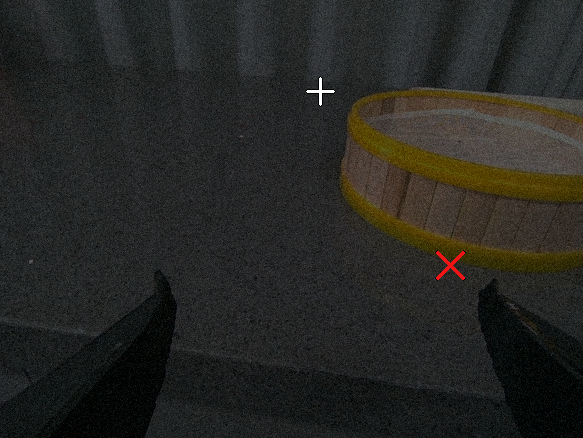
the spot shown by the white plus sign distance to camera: 69.2 centimetres.
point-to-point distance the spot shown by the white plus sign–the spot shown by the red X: 53.6 centimetres.
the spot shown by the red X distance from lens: 23.8 centimetres.
